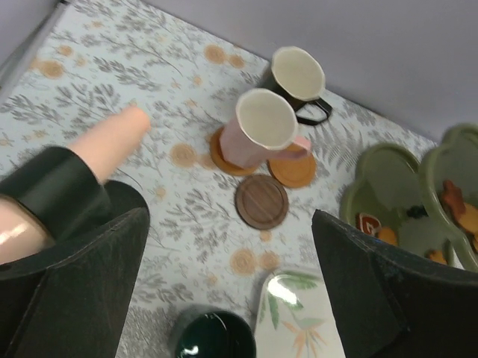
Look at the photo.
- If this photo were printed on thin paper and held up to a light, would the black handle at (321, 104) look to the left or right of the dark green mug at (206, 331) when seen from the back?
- Left.
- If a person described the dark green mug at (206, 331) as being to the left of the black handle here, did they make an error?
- No.
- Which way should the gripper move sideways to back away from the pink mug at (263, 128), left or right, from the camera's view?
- Left.
